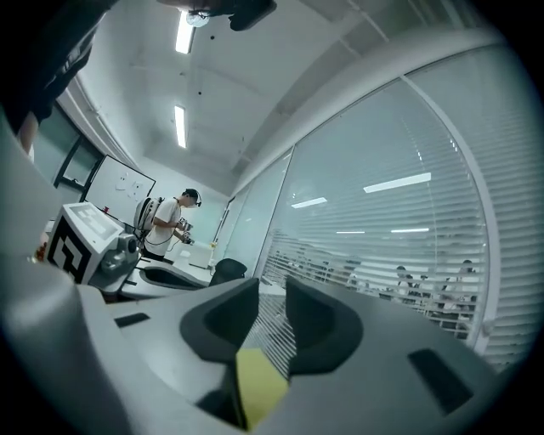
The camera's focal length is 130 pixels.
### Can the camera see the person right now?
yes

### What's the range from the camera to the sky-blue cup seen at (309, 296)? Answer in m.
not in frame

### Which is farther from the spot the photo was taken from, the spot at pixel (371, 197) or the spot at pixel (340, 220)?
spot at pixel (340, 220)

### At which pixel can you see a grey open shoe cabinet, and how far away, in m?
no grey open shoe cabinet in this image

